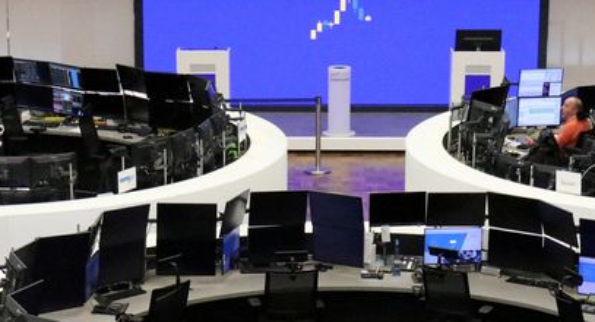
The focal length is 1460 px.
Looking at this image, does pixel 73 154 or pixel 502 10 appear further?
pixel 502 10

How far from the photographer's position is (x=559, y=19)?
16.3 metres

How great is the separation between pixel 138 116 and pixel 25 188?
280cm

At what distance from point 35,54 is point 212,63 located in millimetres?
2656

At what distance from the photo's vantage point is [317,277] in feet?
30.9

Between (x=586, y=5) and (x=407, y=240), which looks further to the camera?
(x=586, y=5)

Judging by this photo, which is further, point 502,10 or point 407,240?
point 502,10

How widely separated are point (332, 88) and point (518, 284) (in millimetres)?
6555

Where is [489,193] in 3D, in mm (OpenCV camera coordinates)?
(1258, 216, 9573)

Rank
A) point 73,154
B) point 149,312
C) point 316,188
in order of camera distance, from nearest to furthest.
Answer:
1. point 149,312
2. point 73,154
3. point 316,188

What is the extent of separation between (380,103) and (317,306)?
763cm

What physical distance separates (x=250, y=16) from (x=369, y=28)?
1347 mm

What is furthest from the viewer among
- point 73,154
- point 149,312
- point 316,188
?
point 316,188

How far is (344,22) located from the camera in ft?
53.9

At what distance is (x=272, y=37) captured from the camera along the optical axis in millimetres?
16466

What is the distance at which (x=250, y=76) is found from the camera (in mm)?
16560

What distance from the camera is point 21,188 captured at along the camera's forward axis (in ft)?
35.9

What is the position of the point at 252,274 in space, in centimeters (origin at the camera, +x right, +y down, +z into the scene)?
(-30, 74, 959)

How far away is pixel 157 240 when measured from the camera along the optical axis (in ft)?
31.0

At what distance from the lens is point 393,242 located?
386 inches

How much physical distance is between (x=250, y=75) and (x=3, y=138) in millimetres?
4010

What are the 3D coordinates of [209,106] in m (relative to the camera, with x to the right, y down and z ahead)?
(-0.76, -0.48, 12.68)

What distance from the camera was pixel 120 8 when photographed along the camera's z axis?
53.3 ft
